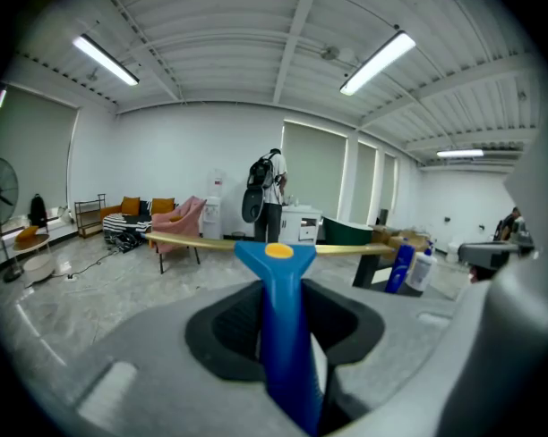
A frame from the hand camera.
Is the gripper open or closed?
Closed around an object

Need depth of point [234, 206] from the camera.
roughly 2.46 m

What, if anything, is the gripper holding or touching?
A blue object with a yellow-orange spot

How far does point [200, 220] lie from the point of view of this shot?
roughly 2.36 m

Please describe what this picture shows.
A wide-angle view from a gripper shows a white-walled room with a person wearing a dark backpack standing near a window, a pink chair, a sofa with orange cushions, and bottles on the right.

